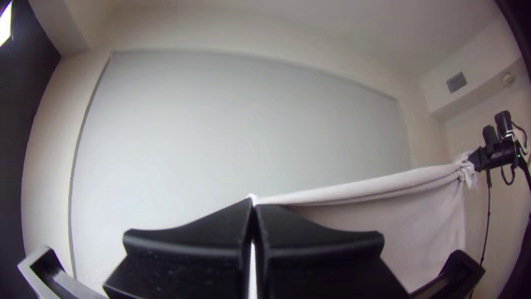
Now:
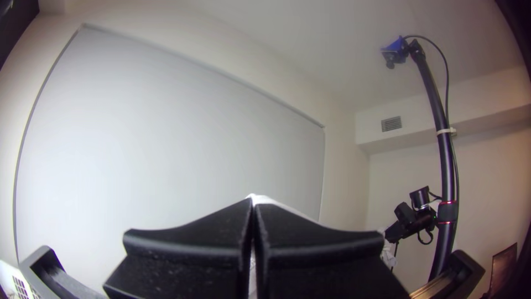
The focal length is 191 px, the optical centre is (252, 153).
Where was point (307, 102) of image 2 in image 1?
[375, 76]
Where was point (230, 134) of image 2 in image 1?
[311, 124]
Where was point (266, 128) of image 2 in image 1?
[345, 110]
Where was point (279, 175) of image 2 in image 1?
[370, 161]
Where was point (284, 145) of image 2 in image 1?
[367, 127]
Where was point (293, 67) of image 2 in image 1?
[349, 42]
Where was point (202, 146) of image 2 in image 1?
[283, 143]
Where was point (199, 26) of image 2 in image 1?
[240, 21]
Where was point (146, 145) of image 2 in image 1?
[217, 154]
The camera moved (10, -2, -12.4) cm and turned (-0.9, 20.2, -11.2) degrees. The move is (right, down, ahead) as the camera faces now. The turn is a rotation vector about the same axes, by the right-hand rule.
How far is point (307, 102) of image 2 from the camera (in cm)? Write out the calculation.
Same point in image 1: (375, 76)
Lens distortion: too large to triangulate
Depth ~ 139.6 cm
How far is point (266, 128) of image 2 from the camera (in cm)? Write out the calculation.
Same point in image 1: (345, 110)
Lens distortion: too large to triangulate
Depth ~ 112.6 cm
